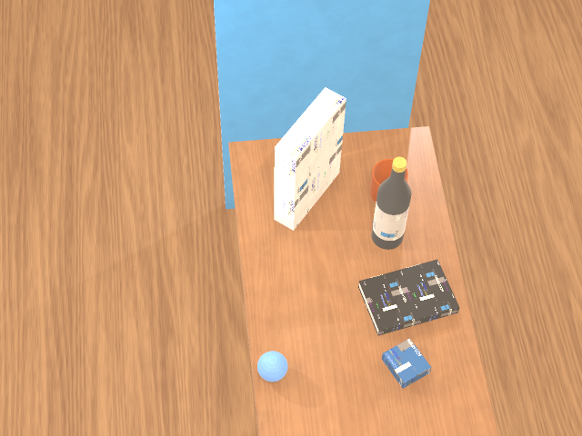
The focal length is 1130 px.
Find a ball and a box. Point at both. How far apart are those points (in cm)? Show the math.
Ball: at (272, 366), depth ≈ 242.8 cm
Box: at (308, 158), depth ≈ 251.7 cm
Gap across the image ≈ 46.0 cm
Depth gap = 251.7 - 242.8 = 8.9 cm
Total distance = sqrt(gap across the image^2 + depth gap^2) = sqrt(46.0^2 + 8.9^2) = 46.9 cm
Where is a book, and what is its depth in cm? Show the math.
Location: (408, 297)
Edges: (367, 308), (448, 285)
Span in pixels = sqrt((448 - 367)^2 + (308 - 285)^2) = 84 px
True span ≈ 19.8 cm
Depth = focal length * true span / span in pixels = 1130 * 19.8 / 84 = 266.4 cm
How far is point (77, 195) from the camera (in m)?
3.482
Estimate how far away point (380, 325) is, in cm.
252.8
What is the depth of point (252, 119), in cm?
310.2
